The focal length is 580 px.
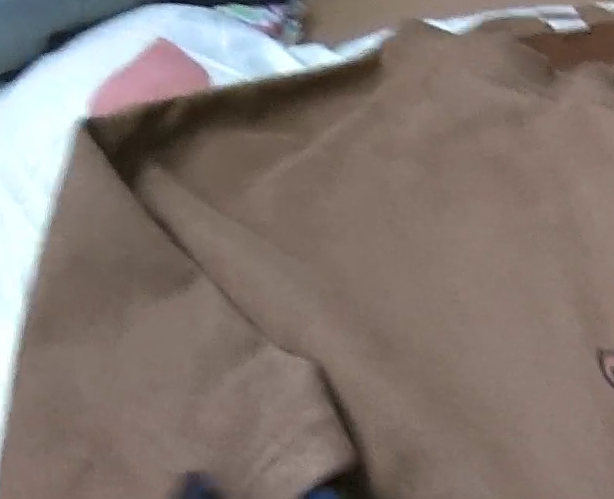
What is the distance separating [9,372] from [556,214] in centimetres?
22.0

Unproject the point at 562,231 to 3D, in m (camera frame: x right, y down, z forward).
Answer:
(0.095, -0.009, 0.196)

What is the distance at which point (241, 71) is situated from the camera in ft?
0.98

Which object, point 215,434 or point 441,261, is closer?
point 215,434

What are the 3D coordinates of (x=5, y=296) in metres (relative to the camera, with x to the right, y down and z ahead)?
(-0.133, 0.018, 0.227)

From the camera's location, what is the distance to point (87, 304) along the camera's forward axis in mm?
197

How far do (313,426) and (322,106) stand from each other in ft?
0.60

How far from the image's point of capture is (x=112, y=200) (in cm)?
21.0

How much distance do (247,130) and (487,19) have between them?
0.595 feet

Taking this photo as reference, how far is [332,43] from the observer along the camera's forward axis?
0.43 metres

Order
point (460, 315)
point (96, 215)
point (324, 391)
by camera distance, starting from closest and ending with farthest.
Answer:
point (324, 391) < point (460, 315) < point (96, 215)

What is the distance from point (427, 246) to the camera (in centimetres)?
20.4

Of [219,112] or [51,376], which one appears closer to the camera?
[51,376]

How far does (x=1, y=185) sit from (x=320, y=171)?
6.23 inches

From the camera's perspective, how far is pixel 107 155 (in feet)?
0.76

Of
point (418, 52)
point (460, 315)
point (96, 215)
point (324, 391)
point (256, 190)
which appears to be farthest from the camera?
point (418, 52)

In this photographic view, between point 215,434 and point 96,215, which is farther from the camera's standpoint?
point 96,215

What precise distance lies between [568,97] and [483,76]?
0.04 m

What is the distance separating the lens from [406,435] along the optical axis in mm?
146

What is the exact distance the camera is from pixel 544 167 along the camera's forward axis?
222 mm

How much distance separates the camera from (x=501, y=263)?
7.54 inches

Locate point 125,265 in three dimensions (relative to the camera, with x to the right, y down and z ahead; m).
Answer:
(-0.067, 0.005, 0.203)

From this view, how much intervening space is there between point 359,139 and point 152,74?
0.385 feet
